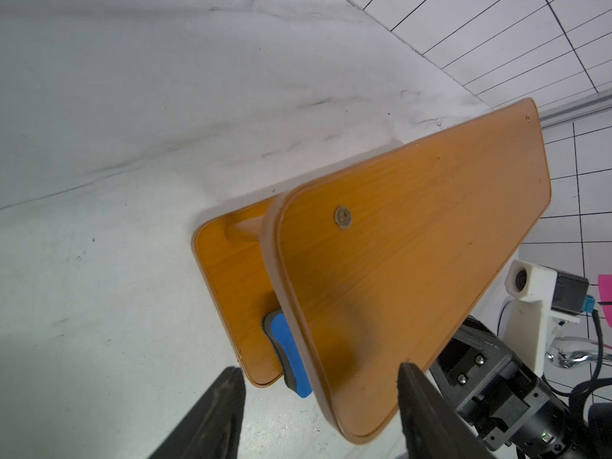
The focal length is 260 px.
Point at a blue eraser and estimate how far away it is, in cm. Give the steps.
Position in the image: (276, 328)
Endpoints: (270, 313), (305, 397)
Span in pixels = √((305 - 270)² + (397 - 313)²) = 91 px
Real span ≈ 7.0 cm
Distance from the camera = focal length · real span / span in pixels = 260 · 7.0 / 91 = 20.0 cm
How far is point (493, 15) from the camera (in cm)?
36.5
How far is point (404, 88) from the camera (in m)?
0.379
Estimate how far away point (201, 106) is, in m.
0.211
